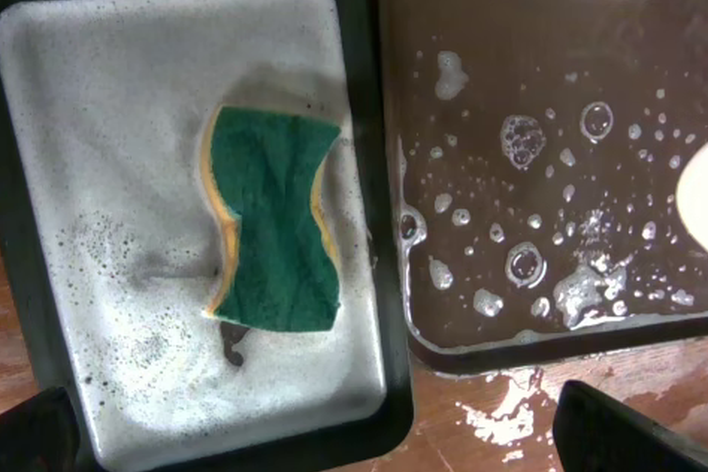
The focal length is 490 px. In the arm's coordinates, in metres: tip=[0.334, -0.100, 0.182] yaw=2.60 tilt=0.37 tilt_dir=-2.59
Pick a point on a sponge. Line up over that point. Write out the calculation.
Sponge: pixel (274, 215)
Where the gripper would land: (262, 259)
Gap right in the picture ~ 0.007 m
Gap up in the picture ~ 0.024 m
Picture right, in the arm's axes = (cos(yaw), sin(yaw)) = (cos(2.60), sin(2.60)) = (-0.857, 0.516)
Picture up, in the arm's axes = (-sin(yaw), cos(yaw)) = (-0.516, -0.857)
Move = gap right * picture right + gap up * picture up = 0.007 * (-0.857, 0.516) + 0.024 * (-0.516, -0.857) = (-0.018, -0.017) m
Target = tip + move = (0.334, -0.100) + (-0.018, -0.017) = (0.316, -0.117) m
Distance to move = sqrt((-0.018)**2 + (-0.017)**2) = 0.025 m
Lined up before moving (within 0.02 m)? 0.025 >= 0.02, so no
